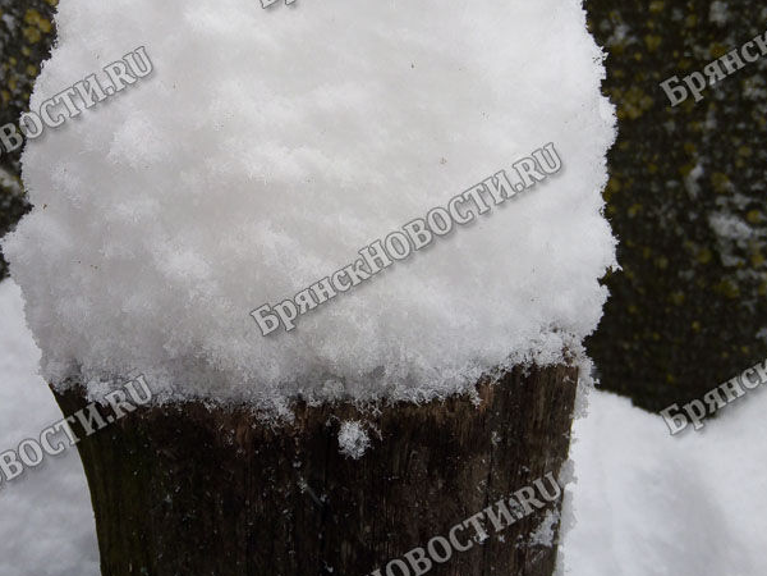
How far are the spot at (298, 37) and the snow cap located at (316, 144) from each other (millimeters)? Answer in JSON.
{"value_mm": 30}
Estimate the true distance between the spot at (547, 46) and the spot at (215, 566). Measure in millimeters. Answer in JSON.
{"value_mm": 175}
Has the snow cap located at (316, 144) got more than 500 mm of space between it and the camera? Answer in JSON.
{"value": false}
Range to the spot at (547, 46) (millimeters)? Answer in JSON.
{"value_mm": 349}
